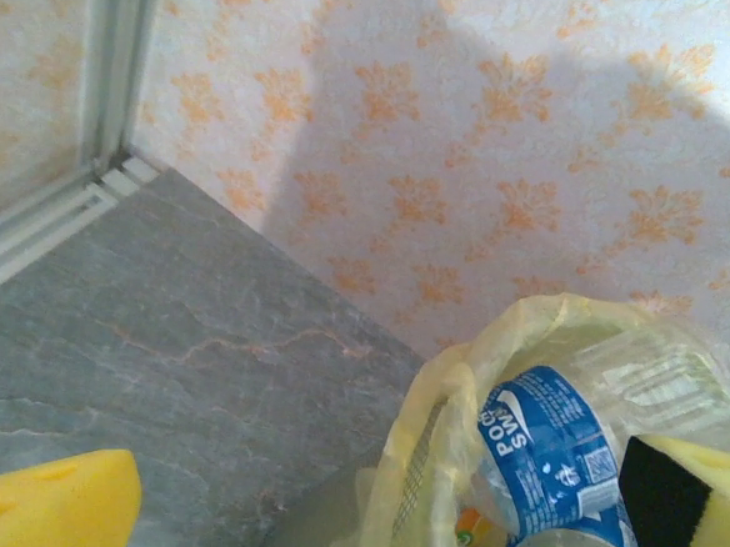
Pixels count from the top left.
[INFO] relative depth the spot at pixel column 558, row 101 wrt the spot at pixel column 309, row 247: -184 mm.
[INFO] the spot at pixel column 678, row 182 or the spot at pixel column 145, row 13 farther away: The spot at pixel column 145, row 13.
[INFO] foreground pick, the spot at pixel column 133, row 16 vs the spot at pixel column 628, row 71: The spot at pixel column 628, row 71.
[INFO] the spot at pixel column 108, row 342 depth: 401 mm.
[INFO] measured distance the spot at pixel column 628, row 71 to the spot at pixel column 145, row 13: 373 mm.
